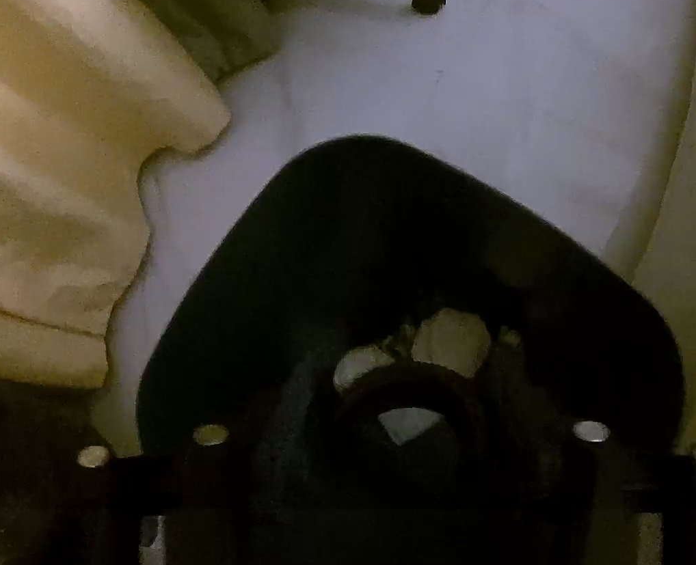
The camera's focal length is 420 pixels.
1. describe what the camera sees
A dim view down into a black container with a few pale, crumpled-looking items inside, on a pale floor with yellowish fabric hanging at the left.
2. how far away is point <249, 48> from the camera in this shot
558 millimeters
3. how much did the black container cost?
Can't tell its price from a photo.
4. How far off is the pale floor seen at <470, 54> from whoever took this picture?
485 millimeters
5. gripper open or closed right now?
I can't tell for sure, since the dark parts at the bottom edge don't clearly show the jaw state.
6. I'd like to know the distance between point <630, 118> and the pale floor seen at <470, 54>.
229 millimeters
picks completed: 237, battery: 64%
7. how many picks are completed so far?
237 picks are completed.
